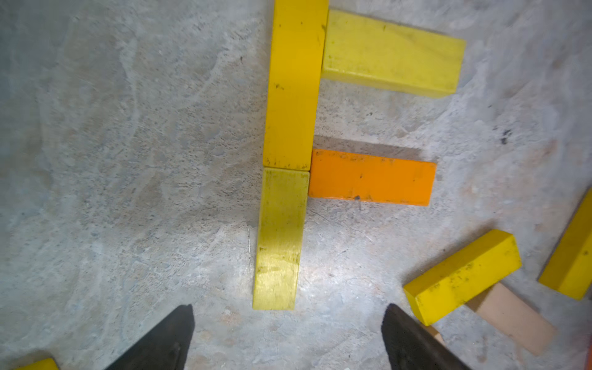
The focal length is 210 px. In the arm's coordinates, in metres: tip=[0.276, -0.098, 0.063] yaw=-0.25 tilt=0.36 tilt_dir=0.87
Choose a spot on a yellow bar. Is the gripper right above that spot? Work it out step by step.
Yellow bar: at (282, 211)
Spot straight below the gripper: (278, 270)
Offset right in the picture ≈ 0.002 m
Offset up in the picture ≈ 0.036 m
Picture right, in the arm's axes = (cos(yaw), sin(yaw)) = (cos(-0.25), sin(-0.25)) = (0.969, -0.247)
Picture up, in the arm's axes = (-sin(yaw), cos(yaw)) = (0.247, 0.969)
Move = offset right × picture right + offset up × picture up = 0.002 × (0.969, -0.247) + 0.036 × (0.247, 0.969) = (0.011, 0.034) m
Target = tip + move = (0.276, -0.098) + (0.011, 0.034) = (0.287, -0.064) m
Distance to move = √(0.011² + 0.034²) = 0.036 m
Lined up (within 0.02 m)? 0.036 ≥ 0.02, so no
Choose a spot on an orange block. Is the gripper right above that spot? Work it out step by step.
Orange block: at (350, 176)
Spot straight below the gripper: (278, 270)
Offset right in the picture ≈ 0.045 m
Offset up in the picture ≈ 0.055 m
Picture right, in the arm's axes = (cos(yaw), sin(yaw)) = (cos(-0.25), sin(-0.25)) = (0.969, -0.247)
Picture up, in the arm's axes = (-sin(yaw), cos(yaw)) = (0.247, 0.969)
Move = offset right × picture right + offset up × picture up = 0.045 × (0.969, -0.247) + 0.055 × (0.247, 0.969) = (0.057, 0.042) m
Target = tip + move = (0.276, -0.098) + (0.057, 0.042) = (0.333, -0.056) m
Distance to move = √(0.057² + 0.042²) = 0.071 m
Lined up (within 0.02 m)? 0.071 ≥ 0.02, so no
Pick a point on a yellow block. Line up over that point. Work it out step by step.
Yellow block: at (379, 54)
Spot straight below the gripper: (278, 270)
Offset right in the picture ≈ 0.059 m
Offset up in the picture ≈ 0.120 m
Picture right, in the arm's axes = (cos(yaw), sin(yaw)) = (cos(-0.25), sin(-0.25)) = (0.969, -0.247)
Picture up, in the arm's axes = (-sin(yaw), cos(yaw)) = (0.247, 0.969)
Move = offset right × picture right + offset up × picture up = 0.059 × (0.969, -0.247) + 0.120 × (0.247, 0.969) = (0.087, 0.102) m
Target = tip + move = (0.276, -0.098) + (0.087, 0.102) = (0.363, 0.004) m
Distance to move = √(0.087² + 0.102²) = 0.134 m
Already lined up (within 0.02 m)? 0.134 ≥ 0.02, so no
